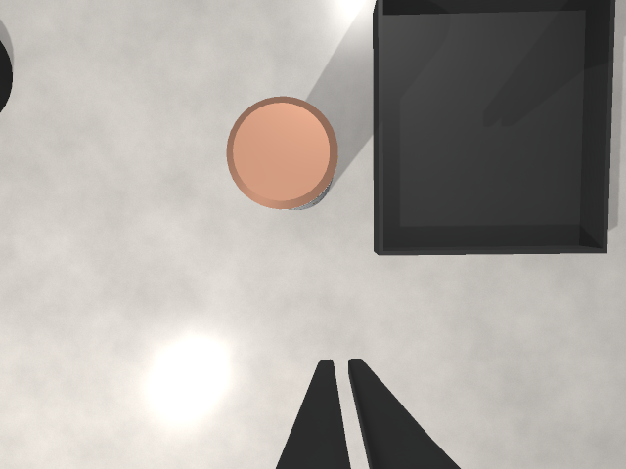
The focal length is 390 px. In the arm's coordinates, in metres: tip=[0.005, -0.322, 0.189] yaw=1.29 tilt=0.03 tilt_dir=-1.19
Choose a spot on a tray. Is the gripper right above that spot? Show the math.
Tray: at (492, 126)
Spot straight below the gripper: (331, 286)
Gap right in the picture ≈ 0.129 m
Gap up in the picture ≈ 0.124 m
Picture right, in the arm's axes = (cos(yaw), sin(yaw)) = (cos(1.29), sin(1.29)) = (0.277, 0.961)
Picture up, in the arm's axes = (-sin(yaw), cos(yaw)) = (-0.961, 0.277)
Move = gap right × picture right + gap up × picture up = 0.129 × (0.277, 0.961) + 0.124 × (-0.961, 0.277) = (-0.083, 0.158) m
Goal = tip + move = (0.005, -0.322) + (-0.083, 0.158) = (-0.078, -0.164) m
Distance to move = √((-0.083)² + 0.158²) = 0.178 m
Lined up (within 0.02 m)? 0.178 ≥ 0.02, so no
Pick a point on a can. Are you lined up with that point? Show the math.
Can: at (283, 153)
Spot straight below the gripper: (331, 286)
Gap right in the picture ≈ -0.022 m
Gap up in the picture ≈ 0.088 m
Picture right, in the arm's axes = (cos(yaw), sin(yaw)) = (cos(1.29), sin(1.29)) = (0.277, 0.961)
Picture up, in the arm's axes = (-sin(yaw), cos(yaw)) = (-0.961, 0.277)
Move = gap right × picture right + gap up × picture up = -0.022 × (0.277, 0.961) + 0.088 × (-0.961, 0.277) = (-0.091, 0.003) m
Goal = tip + move = (0.005, -0.322) + (-0.091, 0.003) = (-0.086, -0.319) m
Distance to move = √((-0.091)² + 0.003²) = 0.091 m
Lined up (within 0.02 m)? 0.091 ≥ 0.02, so no
